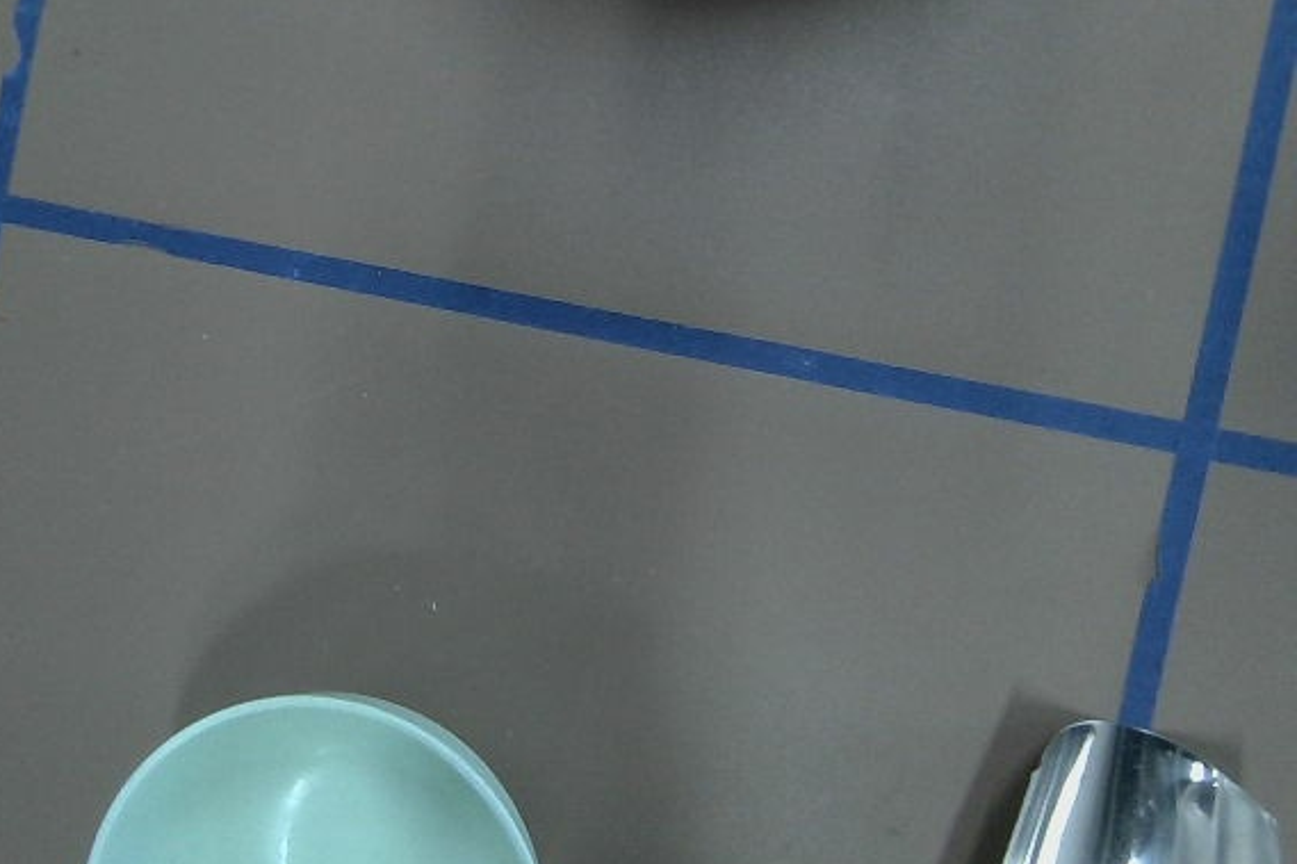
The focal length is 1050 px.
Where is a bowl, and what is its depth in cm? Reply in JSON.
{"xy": [322, 828], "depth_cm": 34.9}
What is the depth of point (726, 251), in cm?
33.4
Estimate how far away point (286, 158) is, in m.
0.353
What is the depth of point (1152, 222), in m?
0.318
